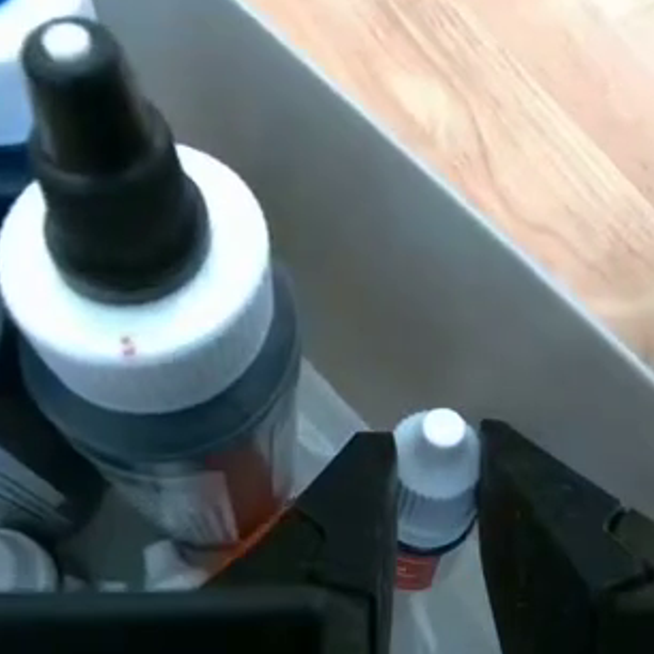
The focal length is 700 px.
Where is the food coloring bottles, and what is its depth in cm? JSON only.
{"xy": [116, 263], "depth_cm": 6.5}
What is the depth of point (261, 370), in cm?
8.1
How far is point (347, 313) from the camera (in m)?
0.147
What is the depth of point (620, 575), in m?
0.061
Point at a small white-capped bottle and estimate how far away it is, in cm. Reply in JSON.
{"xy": [432, 456], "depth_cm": 9.8}
